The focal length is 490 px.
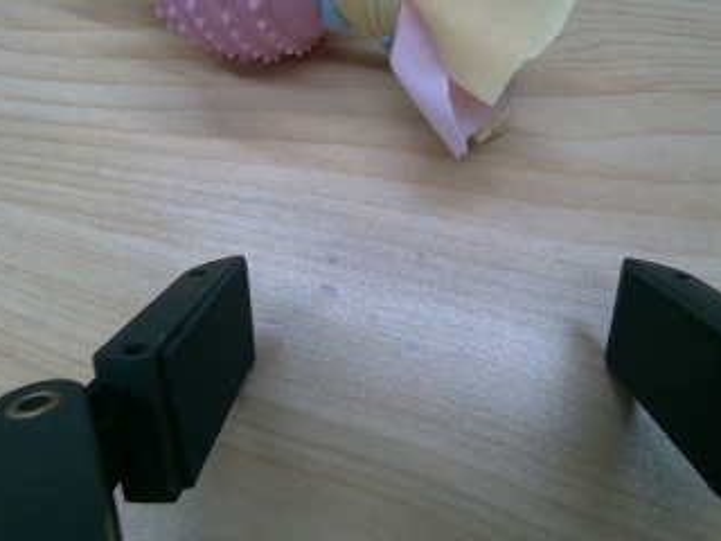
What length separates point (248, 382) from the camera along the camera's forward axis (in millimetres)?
101

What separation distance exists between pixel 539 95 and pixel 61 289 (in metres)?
0.130

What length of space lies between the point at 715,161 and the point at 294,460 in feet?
0.413

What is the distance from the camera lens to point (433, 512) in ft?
0.288

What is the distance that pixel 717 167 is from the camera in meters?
0.120

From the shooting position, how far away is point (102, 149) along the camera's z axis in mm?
133

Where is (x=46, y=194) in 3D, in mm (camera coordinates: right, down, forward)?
(-78, -19, 127)

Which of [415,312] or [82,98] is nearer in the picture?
[415,312]

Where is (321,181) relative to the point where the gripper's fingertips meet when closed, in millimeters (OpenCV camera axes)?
(-26, -29, 12)

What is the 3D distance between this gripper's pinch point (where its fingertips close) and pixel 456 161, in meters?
0.038

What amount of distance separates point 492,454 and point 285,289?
55mm

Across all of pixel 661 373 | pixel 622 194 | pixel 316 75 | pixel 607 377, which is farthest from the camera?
pixel 316 75

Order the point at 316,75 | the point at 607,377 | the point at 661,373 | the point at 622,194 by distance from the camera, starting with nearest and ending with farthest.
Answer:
the point at 661,373
the point at 607,377
the point at 622,194
the point at 316,75

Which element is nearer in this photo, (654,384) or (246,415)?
(654,384)

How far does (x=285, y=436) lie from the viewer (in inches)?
3.77

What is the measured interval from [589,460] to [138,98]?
0.144 metres

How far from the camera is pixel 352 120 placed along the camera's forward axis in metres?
0.133

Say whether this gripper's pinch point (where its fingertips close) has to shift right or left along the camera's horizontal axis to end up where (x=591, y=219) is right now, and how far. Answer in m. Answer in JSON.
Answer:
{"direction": "right", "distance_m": 0.040}

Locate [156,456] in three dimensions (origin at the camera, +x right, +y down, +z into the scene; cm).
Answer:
(-2.5, 2.3, 6.1)

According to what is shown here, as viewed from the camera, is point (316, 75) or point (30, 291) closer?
point (30, 291)

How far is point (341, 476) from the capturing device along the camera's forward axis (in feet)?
0.301

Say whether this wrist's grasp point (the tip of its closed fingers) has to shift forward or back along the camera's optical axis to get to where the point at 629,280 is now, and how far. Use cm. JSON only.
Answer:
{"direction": "back", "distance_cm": 3.0}

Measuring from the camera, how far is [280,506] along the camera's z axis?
90 mm

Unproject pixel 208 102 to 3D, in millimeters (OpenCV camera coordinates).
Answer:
(-42, -47, 139)

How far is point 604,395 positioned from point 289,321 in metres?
0.067

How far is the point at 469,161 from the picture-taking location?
125 millimetres

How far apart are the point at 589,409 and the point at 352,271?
57 millimetres
